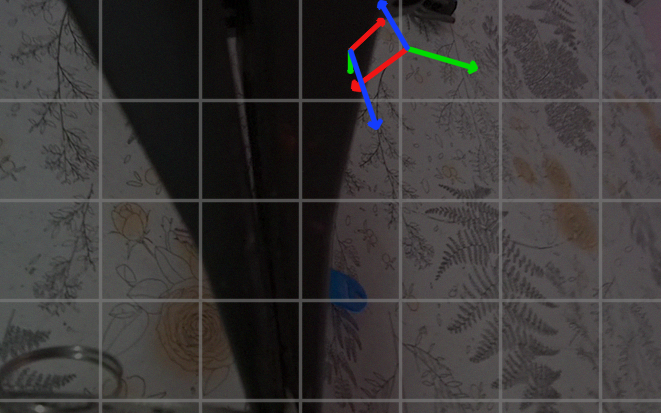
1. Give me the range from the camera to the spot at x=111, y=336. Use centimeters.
22.3 centimeters
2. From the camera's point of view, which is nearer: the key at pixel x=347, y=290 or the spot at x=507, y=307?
the key at pixel x=347, y=290
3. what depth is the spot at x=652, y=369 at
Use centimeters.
39.8 centimeters
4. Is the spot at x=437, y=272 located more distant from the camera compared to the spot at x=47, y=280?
yep
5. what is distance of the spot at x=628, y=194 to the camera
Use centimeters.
49.1 centimeters
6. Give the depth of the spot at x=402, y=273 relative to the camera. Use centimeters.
31.9 centimeters
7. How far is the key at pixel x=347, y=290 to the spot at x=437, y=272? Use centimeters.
7.5 centimeters
